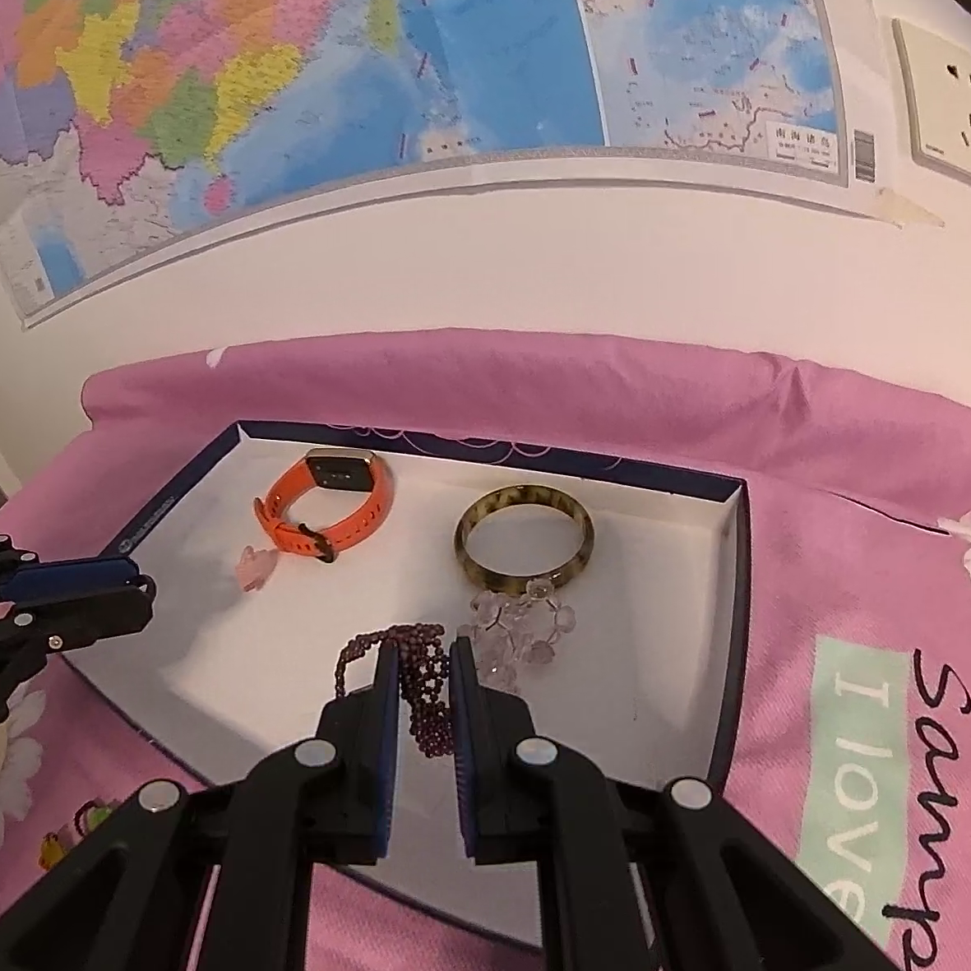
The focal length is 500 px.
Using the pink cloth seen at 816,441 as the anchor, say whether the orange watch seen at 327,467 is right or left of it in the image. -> Left
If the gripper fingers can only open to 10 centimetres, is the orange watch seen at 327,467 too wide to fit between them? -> No
